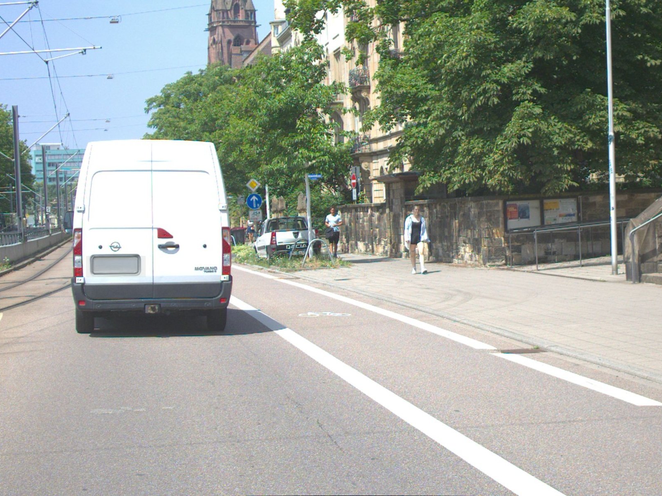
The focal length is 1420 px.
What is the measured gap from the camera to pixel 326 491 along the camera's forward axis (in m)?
7.84

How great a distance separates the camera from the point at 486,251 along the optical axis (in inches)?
1407

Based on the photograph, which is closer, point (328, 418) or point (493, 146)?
point (328, 418)

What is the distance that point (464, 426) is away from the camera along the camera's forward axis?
10.1 metres

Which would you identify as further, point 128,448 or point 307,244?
point 307,244

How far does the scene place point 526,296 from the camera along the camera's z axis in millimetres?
22499

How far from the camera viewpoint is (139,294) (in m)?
17.4

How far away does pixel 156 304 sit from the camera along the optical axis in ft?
56.9

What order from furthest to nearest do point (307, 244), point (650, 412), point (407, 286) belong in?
point (307, 244) > point (407, 286) > point (650, 412)

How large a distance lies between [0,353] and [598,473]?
877 centimetres

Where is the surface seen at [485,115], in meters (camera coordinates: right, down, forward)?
(3.69, -3.15, 33.71)

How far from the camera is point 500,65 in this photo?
32906 mm

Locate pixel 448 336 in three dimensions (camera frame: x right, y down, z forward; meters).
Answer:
(1.43, 1.06, 17.15)

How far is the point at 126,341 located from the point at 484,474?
29.9 feet

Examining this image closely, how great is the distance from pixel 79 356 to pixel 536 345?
202 inches

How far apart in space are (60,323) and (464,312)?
225 inches

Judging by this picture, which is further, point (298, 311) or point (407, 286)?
point (407, 286)

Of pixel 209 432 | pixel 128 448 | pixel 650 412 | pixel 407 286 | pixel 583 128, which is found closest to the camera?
pixel 128 448

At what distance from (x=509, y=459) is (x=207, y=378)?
4.98m

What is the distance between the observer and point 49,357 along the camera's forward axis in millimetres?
15044

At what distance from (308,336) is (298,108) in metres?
24.6

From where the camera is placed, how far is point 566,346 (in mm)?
15786

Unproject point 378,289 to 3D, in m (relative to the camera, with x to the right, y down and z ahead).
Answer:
(0.90, 0.79, 26.89)
